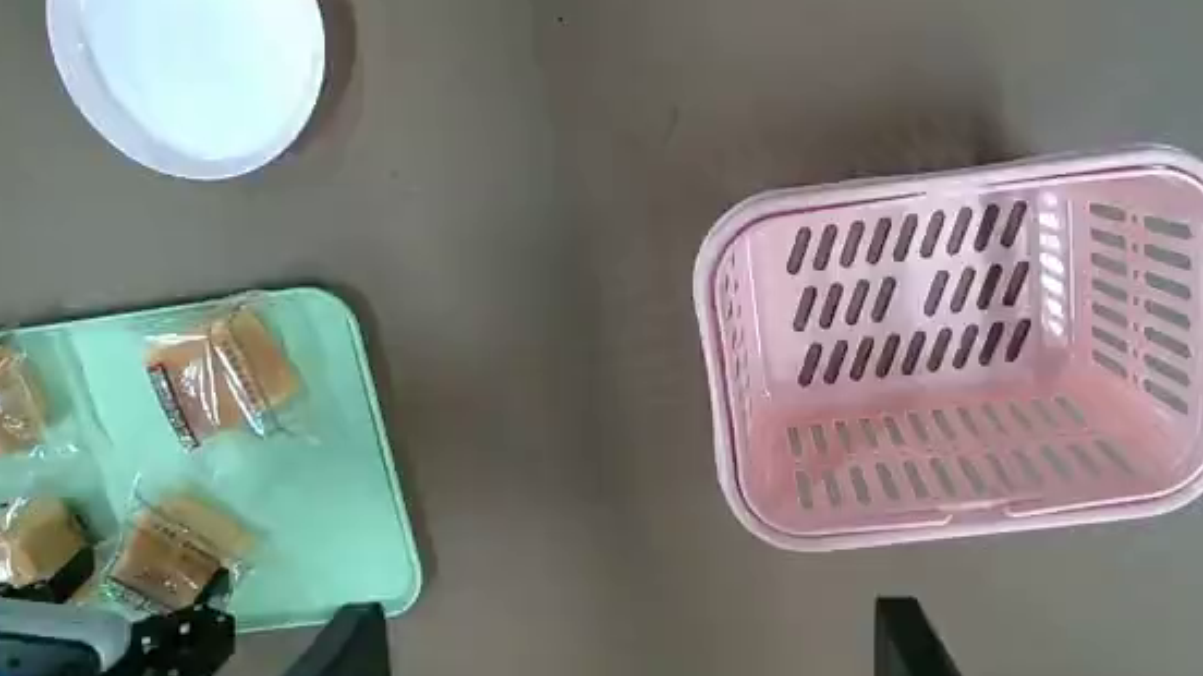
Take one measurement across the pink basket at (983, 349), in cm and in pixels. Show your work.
True size ≈ 19.5 cm
Edge pixels: (958, 173), (999, 531)
Size in the image = √((999 - 958)² + (531 - 173)²) = 360 px
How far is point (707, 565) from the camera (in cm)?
64.3
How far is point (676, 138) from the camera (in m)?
0.565
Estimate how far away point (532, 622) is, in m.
0.662
